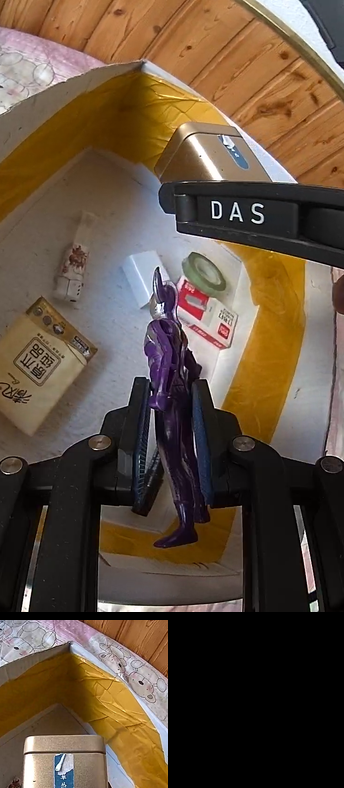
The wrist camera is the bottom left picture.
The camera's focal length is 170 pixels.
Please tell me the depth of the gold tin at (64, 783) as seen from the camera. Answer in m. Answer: 0.077 m
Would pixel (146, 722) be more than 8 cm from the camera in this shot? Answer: yep
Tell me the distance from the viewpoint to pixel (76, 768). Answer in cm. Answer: 8.1 cm
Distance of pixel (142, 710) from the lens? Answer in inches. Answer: 5.7 in
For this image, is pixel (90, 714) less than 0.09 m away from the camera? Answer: nope
